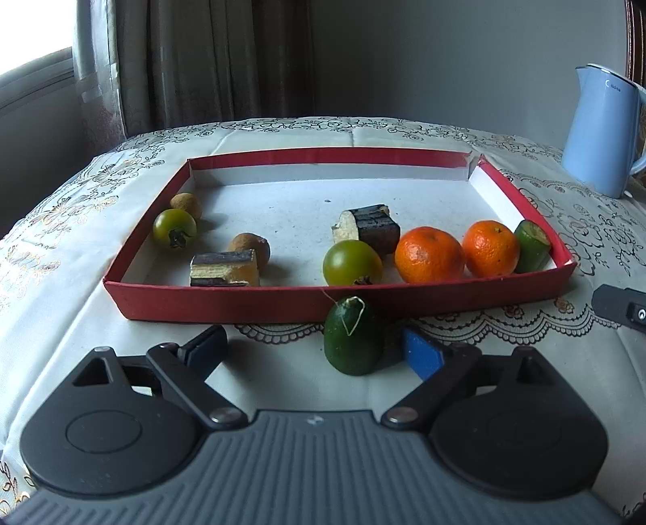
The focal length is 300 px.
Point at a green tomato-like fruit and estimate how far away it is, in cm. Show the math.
Location: (351, 261)
Edge pixels: (323, 262), (381, 262)
Size in pixels = 381 - 323 = 58 px
Actual size ≈ 3.3 cm
Depth = focal length * actual size / size in pixels = 300 * 3.3 / 58 = 17.1 cm
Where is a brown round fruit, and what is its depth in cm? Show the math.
Location: (245, 241)
Edge pixels: (235, 237), (268, 259)
Size in pixels = sqrt((268 - 235)^2 + (259 - 237)^2) = 40 px
Actual size ≈ 2.6 cm
Depth = focal length * actual size / size in pixels = 300 * 2.6 / 40 = 19.5 cm
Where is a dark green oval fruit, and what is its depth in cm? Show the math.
Location: (353, 332)
Edge pixels: (324, 336), (383, 335)
Size in pixels = sqrt((383 - 324)^2 + (336 - 335)^2) = 59 px
Actual size ≈ 2.7 cm
Depth = focal length * actual size / size in pixels = 300 * 2.7 / 59 = 13.7 cm
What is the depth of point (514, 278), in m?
0.144
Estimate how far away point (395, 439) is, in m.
0.052
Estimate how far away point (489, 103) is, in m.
0.835
